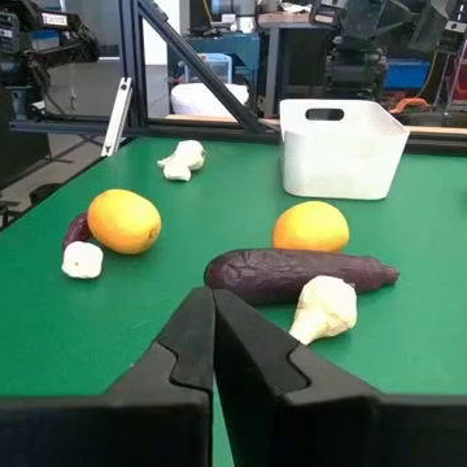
If the robot grabbed the orange fruit near (123, 215) when it meant to grab the long purple eggplant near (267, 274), did it err to the right or left?
Answer: left
To push the orange fruit near (123, 215) away from the long purple eggplant, should I put my hand on the right or left side of the orange fruit near (123, 215), as seen from the camera?
Answer: right
In a left-to-right scan of the image, is the garlic bulb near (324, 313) met before or after the midpoint?
Answer: after
Suppose the left side of the image were blacked out. Would the garlic bulb be hidden?
Answer: no
